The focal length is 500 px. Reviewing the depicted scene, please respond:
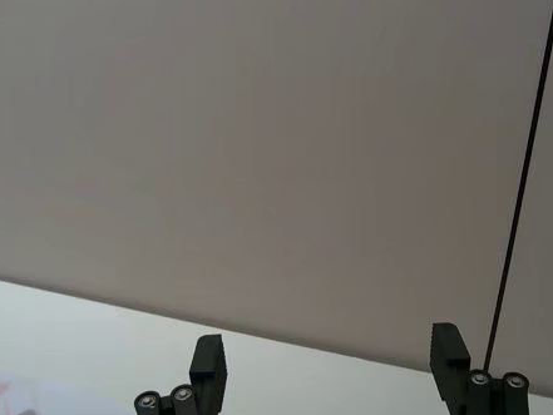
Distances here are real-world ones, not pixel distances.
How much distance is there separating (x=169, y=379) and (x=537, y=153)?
35.7cm

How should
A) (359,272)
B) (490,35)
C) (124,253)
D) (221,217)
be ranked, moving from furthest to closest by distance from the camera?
(124,253) > (221,217) > (359,272) > (490,35)

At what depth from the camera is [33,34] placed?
0.464 meters

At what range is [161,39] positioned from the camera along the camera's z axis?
416mm

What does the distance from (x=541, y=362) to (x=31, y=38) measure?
534 millimetres

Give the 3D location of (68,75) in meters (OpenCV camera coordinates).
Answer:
(-0.189, -0.120, 0.468)

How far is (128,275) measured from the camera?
543mm

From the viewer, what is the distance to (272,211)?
0.442 m

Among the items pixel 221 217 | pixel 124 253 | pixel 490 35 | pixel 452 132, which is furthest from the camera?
pixel 124 253

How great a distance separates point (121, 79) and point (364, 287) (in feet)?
0.930

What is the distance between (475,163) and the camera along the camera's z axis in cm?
35.5

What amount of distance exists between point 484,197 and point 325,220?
0.132 meters

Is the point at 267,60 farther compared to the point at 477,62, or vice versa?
the point at 267,60

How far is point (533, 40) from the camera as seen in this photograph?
310 mm

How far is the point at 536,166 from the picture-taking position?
339 millimetres

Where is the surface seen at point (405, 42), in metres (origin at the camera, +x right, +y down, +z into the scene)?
(0.091, -0.116, 0.342)

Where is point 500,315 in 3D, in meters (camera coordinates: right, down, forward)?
(0.187, 0.090, 0.395)

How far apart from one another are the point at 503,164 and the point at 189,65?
0.260 meters

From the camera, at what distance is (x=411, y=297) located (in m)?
0.423

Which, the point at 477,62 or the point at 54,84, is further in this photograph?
the point at 54,84

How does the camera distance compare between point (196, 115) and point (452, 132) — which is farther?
point (196, 115)

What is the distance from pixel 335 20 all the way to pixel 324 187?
13.1cm

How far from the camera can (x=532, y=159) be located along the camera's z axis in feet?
1.111
